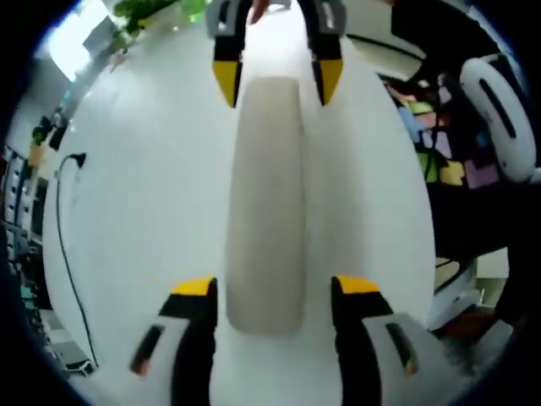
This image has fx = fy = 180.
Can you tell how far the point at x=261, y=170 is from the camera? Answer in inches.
In camera coordinates, the point at x=261, y=170 has a depth of 5 inches.

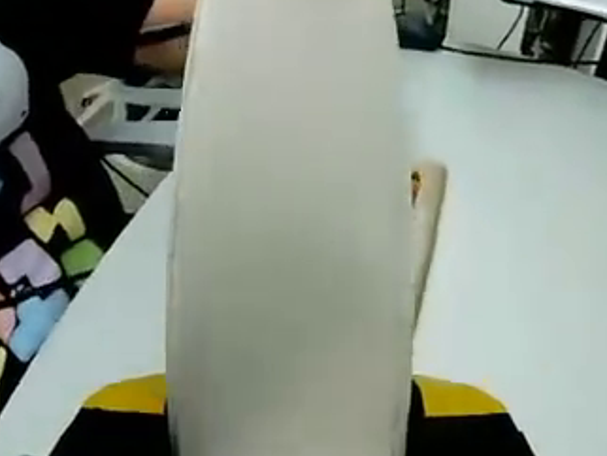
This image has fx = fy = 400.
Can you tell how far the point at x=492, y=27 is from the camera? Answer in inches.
In camera coordinates, the point at x=492, y=27 has a depth of 61 inches.

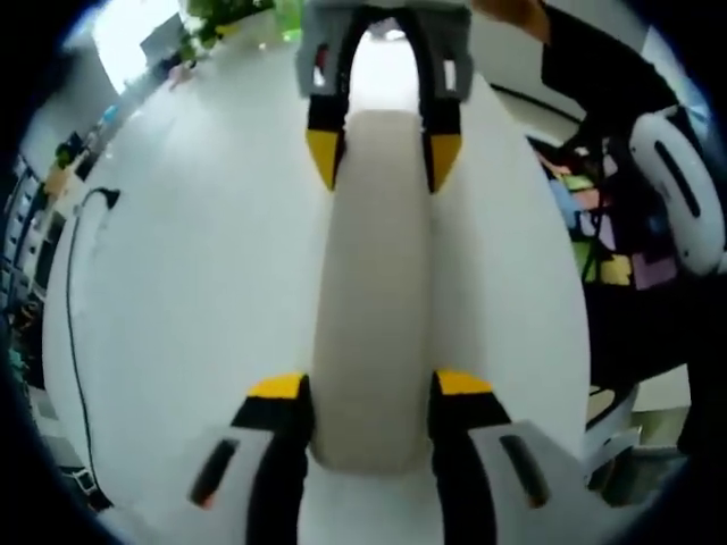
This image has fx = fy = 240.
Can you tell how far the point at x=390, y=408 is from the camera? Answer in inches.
In camera coordinates, the point at x=390, y=408 has a depth of 4 inches.

